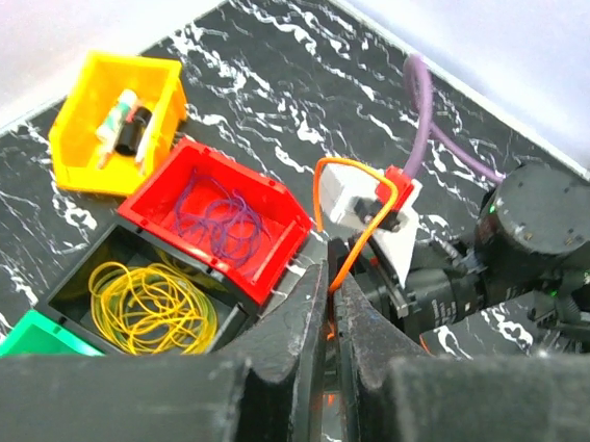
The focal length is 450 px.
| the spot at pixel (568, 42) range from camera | 562 mm |
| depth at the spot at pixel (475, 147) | 646 mm |
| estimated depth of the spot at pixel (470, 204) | 604 mm |
